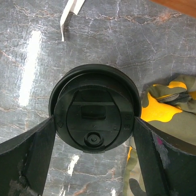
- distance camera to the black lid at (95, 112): 5 inches
